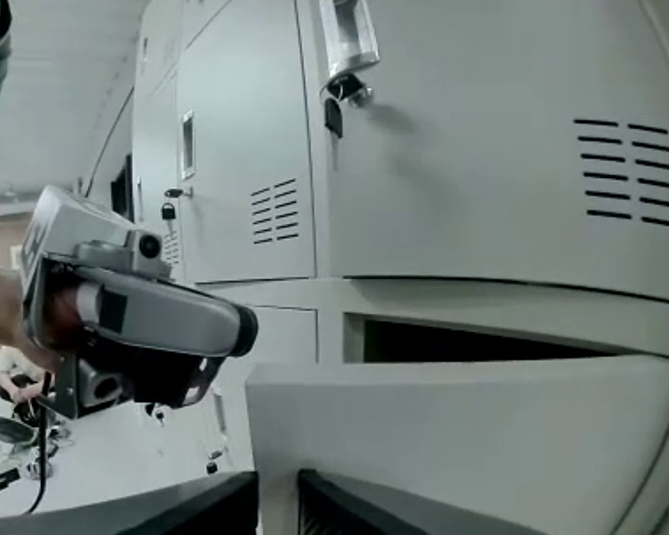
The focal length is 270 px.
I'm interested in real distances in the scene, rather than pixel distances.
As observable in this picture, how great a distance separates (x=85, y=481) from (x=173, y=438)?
88.7cm

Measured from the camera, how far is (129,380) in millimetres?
140

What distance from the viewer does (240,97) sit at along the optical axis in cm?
31.2

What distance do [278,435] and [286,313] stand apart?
0.656 feet

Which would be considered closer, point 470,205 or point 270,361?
point 470,205

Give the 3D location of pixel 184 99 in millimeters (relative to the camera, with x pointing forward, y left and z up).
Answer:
(390, 231, 297)

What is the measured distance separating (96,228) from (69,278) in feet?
0.145

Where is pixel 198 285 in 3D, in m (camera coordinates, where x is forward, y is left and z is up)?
(0.397, 0.218, -0.021)

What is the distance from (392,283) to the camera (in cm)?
21.9

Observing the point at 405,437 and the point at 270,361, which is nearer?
the point at 405,437

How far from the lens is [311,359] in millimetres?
267

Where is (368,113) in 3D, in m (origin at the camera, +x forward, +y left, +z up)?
(0.215, -0.030, 0.124)

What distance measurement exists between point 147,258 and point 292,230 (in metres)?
0.145

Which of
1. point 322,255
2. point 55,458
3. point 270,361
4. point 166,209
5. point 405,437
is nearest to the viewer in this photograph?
point 405,437

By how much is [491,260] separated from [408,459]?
13.3 centimetres

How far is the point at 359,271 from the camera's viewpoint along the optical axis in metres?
0.220

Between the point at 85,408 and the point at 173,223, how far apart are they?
0.385 metres

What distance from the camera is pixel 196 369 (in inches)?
5.72

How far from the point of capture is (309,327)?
268 millimetres

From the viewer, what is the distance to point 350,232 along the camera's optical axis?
0.226 m

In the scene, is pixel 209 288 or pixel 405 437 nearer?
pixel 405 437

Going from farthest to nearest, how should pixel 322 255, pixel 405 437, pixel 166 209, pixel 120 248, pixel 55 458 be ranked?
pixel 55 458
pixel 166 209
pixel 322 255
pixel 120 248
pixel 405 437

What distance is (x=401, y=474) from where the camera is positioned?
3.37 inches
